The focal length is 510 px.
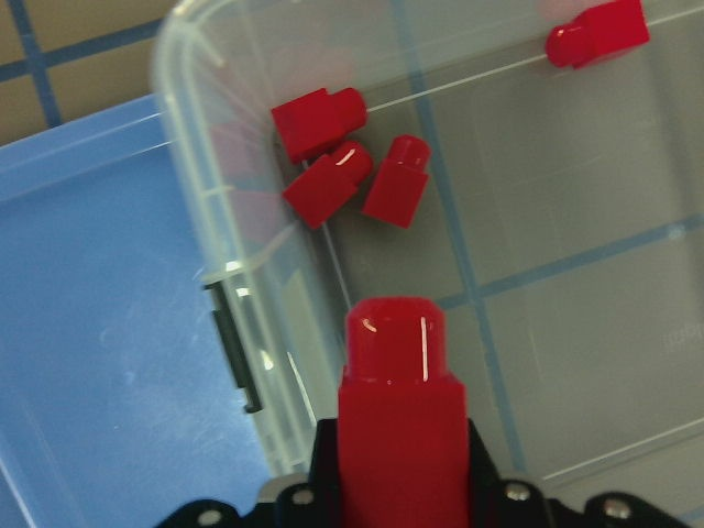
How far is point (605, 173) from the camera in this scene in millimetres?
367

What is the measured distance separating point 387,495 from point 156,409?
0.29 metres

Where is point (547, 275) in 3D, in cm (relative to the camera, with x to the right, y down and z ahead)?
(14.1, 0.7, 37.3)

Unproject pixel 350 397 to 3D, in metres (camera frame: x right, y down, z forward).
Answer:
(-0.001, 0.032, 0.125)

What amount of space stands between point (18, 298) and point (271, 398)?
0.801 ft

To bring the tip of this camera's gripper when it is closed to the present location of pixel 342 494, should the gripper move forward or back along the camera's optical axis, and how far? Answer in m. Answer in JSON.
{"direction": "back", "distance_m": 0.043}

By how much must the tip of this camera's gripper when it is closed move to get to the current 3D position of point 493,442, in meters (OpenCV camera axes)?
(0.092, 0.076, 0.226)

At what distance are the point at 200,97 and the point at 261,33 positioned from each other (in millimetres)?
54

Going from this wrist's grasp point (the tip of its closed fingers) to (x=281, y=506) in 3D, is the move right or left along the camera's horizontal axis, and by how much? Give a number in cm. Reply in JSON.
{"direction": "left", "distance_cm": 2.8}

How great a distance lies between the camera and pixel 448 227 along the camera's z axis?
0.36 m

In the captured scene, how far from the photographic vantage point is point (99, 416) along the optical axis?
358mm

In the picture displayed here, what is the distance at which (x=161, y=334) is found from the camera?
353 mm

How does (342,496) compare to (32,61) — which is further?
(32,61)

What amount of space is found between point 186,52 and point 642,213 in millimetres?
335

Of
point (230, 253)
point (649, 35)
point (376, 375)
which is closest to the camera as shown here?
point (376, 375)

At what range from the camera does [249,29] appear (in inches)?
8.26

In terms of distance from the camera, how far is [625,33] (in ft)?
1.07

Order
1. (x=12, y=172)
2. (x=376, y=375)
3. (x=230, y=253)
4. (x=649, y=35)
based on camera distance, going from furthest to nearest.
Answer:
1. (x=649, y=35)
2. (x=12, y=172)
3. (x=230, y=253)
4. (x=376, y=375)

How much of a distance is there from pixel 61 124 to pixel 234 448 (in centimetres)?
25.0

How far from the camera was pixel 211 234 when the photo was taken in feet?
0.61

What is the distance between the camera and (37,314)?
0.34 m

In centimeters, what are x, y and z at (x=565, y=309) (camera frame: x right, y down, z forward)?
(15.6, 3.2, 37.8)

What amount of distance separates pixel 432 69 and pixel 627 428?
309 mm

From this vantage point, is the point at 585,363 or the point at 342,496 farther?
the point at 585,363

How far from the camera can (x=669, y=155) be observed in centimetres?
37.0

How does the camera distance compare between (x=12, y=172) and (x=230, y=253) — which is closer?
(x=230, y=253)

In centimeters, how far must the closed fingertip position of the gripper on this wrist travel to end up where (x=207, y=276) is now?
9.3
